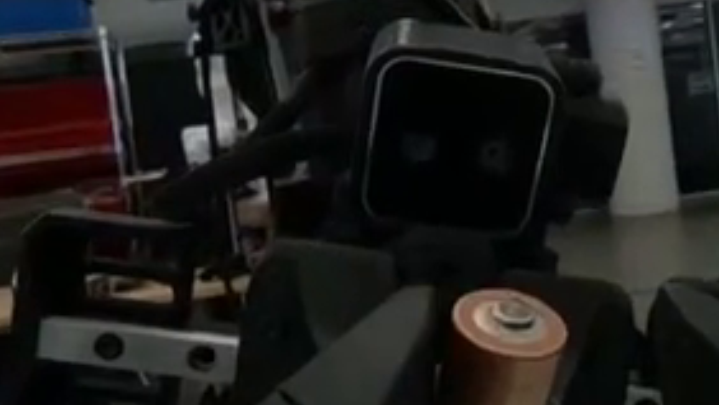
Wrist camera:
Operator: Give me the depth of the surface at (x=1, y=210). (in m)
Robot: Roughly 3.491 metres from the viewpoint.
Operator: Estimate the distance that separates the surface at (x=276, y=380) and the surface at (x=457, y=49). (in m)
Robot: It's about 0.087 metres.
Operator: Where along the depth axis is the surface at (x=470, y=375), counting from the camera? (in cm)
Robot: That's 9.8 centimetres.
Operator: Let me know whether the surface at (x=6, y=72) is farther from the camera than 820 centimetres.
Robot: No
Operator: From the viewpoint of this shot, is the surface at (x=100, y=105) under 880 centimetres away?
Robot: Yes
